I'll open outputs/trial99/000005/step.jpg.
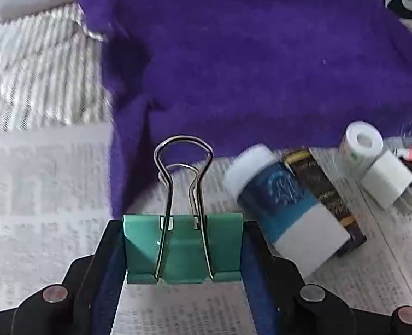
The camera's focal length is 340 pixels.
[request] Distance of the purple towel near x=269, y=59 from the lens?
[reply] 29.5 cm
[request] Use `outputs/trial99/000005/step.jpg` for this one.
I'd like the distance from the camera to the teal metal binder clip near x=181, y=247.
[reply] 11.3 cm
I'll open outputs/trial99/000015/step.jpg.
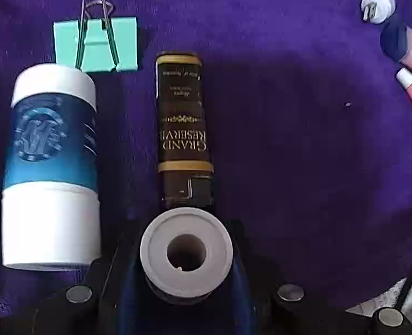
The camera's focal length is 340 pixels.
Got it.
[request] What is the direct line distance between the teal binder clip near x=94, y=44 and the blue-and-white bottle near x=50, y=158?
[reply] 7.2 cm
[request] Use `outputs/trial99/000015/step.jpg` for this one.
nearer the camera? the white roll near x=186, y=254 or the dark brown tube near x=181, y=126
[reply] The white roll
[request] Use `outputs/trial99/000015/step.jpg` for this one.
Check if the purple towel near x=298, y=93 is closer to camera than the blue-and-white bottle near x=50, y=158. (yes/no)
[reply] No
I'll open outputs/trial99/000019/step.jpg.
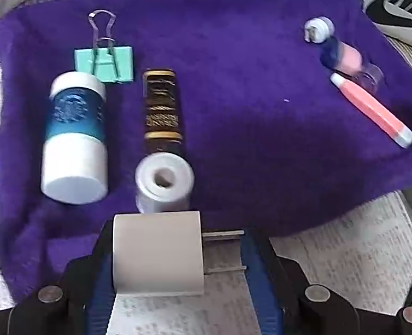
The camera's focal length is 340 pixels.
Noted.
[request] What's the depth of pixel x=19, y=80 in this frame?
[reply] 19.0 cm
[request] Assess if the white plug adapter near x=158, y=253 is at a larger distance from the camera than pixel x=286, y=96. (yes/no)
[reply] No
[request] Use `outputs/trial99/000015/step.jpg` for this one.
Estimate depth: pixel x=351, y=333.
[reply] 6.9 cm
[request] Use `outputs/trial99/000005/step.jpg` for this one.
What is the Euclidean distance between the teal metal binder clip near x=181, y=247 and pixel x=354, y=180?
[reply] 16.7 cm
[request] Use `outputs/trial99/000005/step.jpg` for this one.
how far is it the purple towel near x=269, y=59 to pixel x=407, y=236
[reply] 19.3 cm
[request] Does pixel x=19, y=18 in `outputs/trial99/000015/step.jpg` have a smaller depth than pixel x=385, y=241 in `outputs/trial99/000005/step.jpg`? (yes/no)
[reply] Yes
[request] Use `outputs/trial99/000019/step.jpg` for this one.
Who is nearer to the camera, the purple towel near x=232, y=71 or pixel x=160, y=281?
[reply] Pixel x=160, y=281
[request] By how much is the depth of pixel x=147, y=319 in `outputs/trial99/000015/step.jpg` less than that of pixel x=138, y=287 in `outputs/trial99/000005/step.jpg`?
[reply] 5.5 cm
